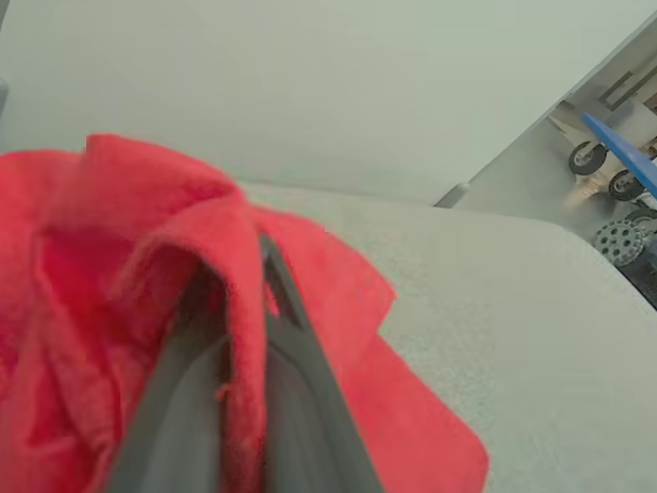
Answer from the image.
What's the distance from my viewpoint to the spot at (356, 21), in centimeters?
60.3 centimeters

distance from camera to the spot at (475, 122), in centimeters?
91.4 centimeters

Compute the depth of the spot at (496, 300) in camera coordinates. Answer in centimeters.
48.5 centimeters

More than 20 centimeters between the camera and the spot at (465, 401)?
yep

